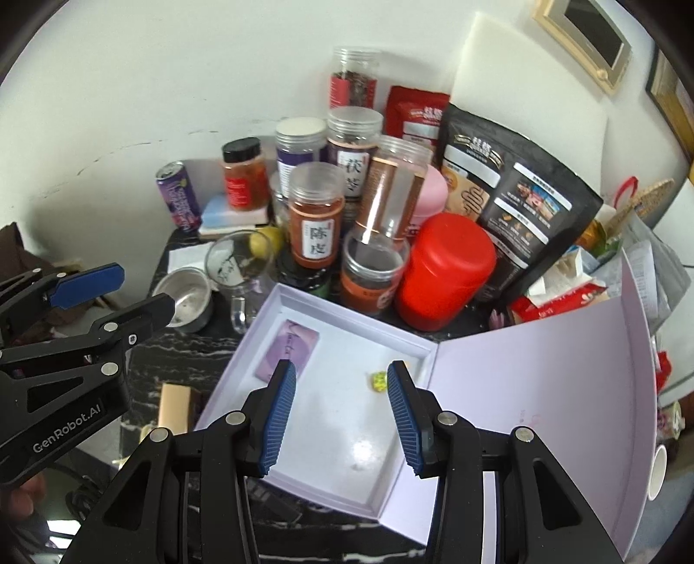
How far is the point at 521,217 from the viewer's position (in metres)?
0.268

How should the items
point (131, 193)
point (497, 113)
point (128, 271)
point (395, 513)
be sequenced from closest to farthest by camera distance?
point (395, 513) < point (497, 113) < point (131, 193) < point (128, 271)

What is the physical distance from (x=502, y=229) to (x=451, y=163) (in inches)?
4.33

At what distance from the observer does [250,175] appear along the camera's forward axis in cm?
34.7

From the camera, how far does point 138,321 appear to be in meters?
0.103

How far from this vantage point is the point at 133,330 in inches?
3.76

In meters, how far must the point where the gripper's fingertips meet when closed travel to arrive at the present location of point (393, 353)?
0.242

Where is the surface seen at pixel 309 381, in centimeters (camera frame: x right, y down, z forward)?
(-4.2, 10.9, 33.0)

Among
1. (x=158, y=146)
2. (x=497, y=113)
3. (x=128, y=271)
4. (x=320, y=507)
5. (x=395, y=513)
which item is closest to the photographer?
(x=395, y=513)

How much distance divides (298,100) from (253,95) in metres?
0.065

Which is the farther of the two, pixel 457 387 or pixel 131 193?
pixel 131 193

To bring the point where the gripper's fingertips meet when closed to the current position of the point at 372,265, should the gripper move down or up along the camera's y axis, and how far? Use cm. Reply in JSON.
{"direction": "up", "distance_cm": 7.2}

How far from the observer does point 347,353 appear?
35.4cm

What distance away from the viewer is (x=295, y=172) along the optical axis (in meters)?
0.248

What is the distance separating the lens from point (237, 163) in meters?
0.327

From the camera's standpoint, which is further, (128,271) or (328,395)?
(128,271)

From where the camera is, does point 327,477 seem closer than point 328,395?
Yes

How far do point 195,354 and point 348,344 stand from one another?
0.221m

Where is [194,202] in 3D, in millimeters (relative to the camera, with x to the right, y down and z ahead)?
(-266, -170, 412)

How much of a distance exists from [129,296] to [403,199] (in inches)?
34.96

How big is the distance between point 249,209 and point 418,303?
0.952 feet

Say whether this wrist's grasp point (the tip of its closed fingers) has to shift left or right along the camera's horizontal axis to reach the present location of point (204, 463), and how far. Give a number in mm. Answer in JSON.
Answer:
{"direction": "left", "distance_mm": 38}

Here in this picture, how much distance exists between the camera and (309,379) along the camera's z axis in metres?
0.332

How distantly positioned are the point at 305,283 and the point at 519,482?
0.311 metres

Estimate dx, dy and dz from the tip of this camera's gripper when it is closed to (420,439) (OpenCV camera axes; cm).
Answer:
(2.3, 0.6, -5.9)

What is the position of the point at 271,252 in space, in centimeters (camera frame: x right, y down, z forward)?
(-8.1, -5.0, 30.0)

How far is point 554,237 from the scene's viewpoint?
0.240 m
